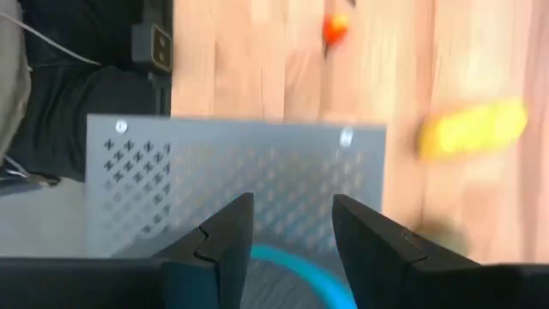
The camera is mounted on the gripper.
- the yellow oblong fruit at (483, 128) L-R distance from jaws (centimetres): right 21.9
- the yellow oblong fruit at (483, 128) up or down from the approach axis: down
